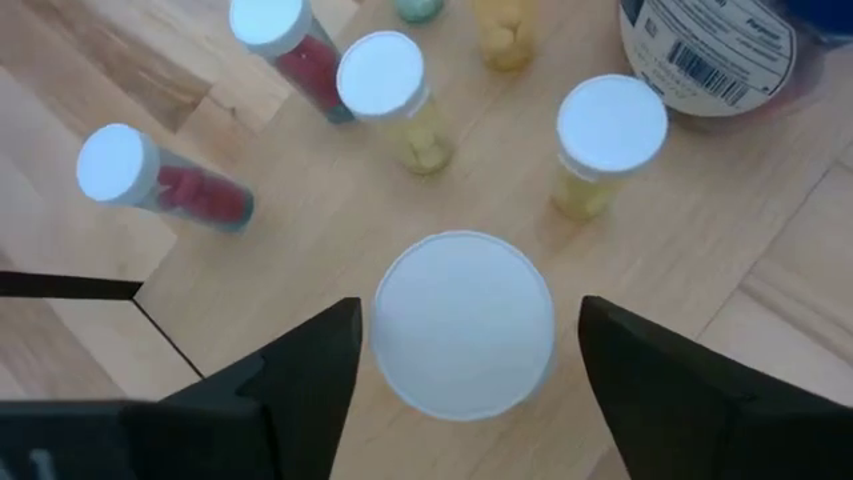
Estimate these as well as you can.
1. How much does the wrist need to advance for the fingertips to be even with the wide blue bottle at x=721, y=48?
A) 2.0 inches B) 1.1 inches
A
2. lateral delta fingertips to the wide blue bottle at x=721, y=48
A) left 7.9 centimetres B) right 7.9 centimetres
B
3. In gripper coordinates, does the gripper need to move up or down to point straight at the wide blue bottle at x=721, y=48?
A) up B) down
A
